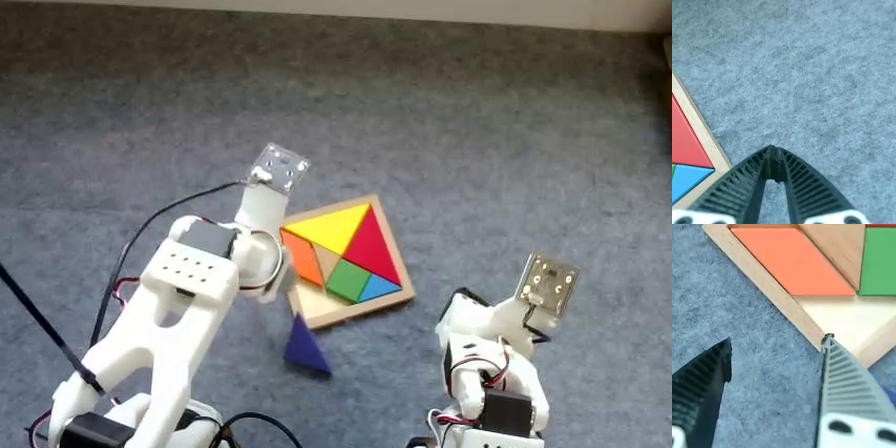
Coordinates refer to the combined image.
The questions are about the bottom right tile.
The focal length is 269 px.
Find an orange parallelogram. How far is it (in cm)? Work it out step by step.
Position in the image: (794, 262)
Edge pixels: (775, 277), (812, 243)
Apparent span = sqrt((812 - 775)^2 + (277 - 243)^2) = 50 px
Real span: about 2.7 cm
Depth = focal length * real span / apparent span = 269 * 2.7 / 50 = 14.5 cm
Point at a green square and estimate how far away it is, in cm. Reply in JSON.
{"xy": [892, 262], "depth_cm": 14.1}
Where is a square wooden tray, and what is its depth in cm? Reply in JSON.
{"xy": [755, 268], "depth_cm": 15.2}
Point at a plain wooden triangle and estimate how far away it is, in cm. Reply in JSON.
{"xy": [838, 244], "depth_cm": 14.2}
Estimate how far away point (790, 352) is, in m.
0.164
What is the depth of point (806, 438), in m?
0.172
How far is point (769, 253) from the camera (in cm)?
14.6
